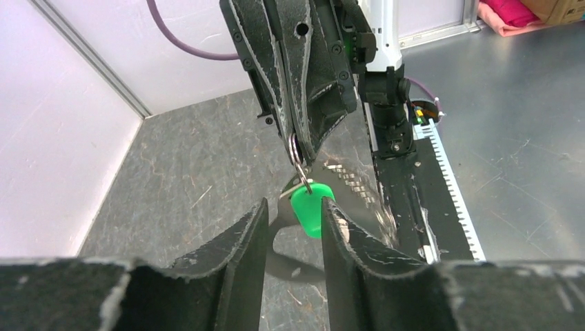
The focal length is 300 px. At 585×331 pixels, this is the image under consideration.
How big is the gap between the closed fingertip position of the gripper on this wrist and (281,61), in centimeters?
8.3

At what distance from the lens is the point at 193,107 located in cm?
93.4

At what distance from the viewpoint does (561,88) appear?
22.02 inches

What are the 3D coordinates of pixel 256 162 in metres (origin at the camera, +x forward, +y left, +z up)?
(0.697, 0.096, 0.010)

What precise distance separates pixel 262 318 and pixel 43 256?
21.26 inches

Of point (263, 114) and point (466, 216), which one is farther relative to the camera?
point (466, 216)

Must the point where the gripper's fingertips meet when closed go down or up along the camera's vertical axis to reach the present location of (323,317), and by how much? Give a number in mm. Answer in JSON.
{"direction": "down", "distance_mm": 210}

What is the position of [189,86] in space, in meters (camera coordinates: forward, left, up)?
(0.945, 0.343, 0.255)

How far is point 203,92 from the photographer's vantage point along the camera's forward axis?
0.963 m

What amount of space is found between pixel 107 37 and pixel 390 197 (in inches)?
33.87

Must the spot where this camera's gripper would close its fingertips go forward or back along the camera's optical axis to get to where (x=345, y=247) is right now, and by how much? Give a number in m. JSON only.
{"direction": "back", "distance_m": 0.062}

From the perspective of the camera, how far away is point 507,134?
21.14 inches

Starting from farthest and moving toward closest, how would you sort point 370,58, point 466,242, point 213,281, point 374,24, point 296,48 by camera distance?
1. point 374,24
2. point 466,242
3. point 370,58
4. point 296,48
5. point 213,281

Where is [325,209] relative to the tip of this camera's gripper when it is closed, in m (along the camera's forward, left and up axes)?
(-0.020, -0.014, 0.000)

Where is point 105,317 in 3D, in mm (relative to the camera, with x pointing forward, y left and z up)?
(30, 20, -15)

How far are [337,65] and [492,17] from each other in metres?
0.738

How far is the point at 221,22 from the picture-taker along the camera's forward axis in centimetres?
78.6

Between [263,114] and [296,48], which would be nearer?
[296,48]

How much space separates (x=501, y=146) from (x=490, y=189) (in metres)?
0.096

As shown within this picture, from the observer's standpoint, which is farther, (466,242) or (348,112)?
(466,242)

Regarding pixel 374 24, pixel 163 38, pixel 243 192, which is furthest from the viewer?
pixel 163 38

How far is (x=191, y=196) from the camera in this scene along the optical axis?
0.695m

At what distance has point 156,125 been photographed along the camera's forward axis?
937 mm

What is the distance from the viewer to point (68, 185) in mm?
738

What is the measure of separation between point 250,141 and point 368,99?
32.3cm

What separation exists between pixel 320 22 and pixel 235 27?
5.6 centimetres

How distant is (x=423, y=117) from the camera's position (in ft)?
2.045
